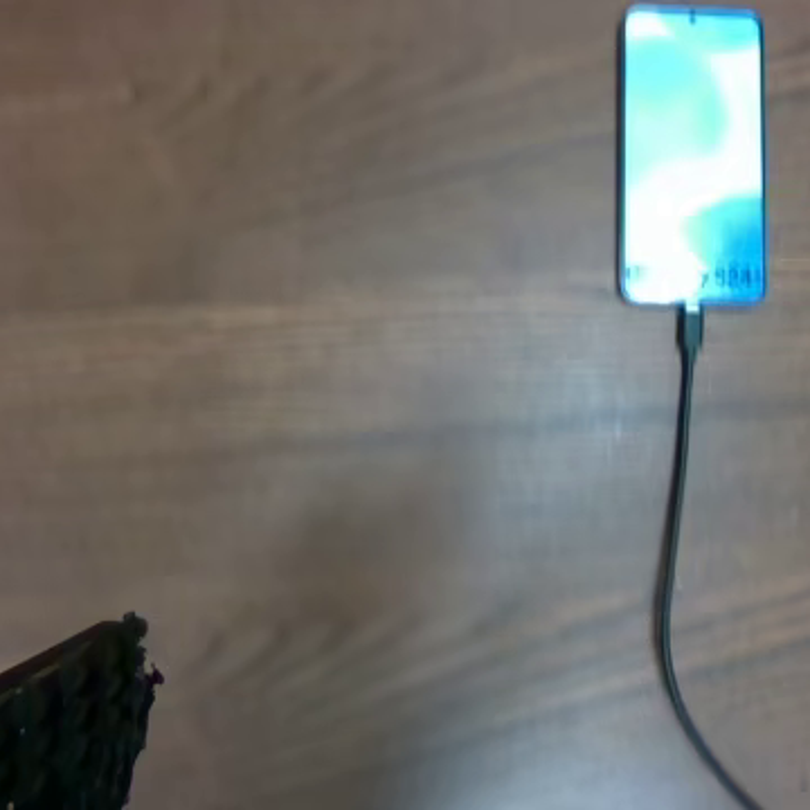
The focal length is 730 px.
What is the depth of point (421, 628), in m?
0.358
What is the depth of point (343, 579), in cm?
35.9
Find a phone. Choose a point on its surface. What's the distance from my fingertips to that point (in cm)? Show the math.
Where the fingertips would meet: at (489, 665), depth ≈ 9.5 cm
Phone: at (691, 48), depth ≈ 38.3 cm
Forward = object depth - fingertip depth = 38.3 - 9.5 = 28.8 cm
Right of the fingertips ≈ 10.4 cm
Down from the fingertips ≈ -22.2 cm
Straight-line distance = sqrt(forward^2 + right^2 + down^2) = sqrt(28.8^2 + 10.4^2 + (-22.2)^2) = 37.8 cm
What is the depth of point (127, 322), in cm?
36.8
